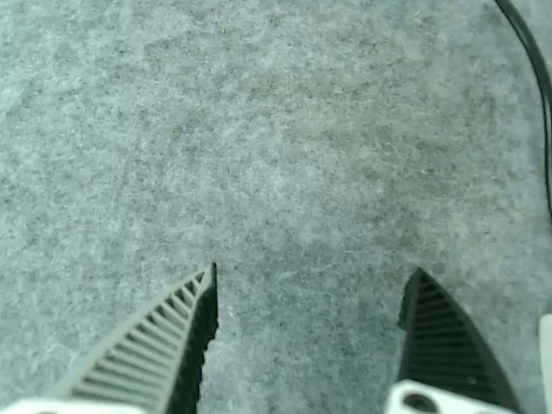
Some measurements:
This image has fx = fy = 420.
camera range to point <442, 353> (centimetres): 8.9
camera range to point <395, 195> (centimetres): 14.5
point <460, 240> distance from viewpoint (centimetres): 14.3
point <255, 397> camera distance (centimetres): 13.0
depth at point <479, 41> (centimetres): 15.6
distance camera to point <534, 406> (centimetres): 13.5
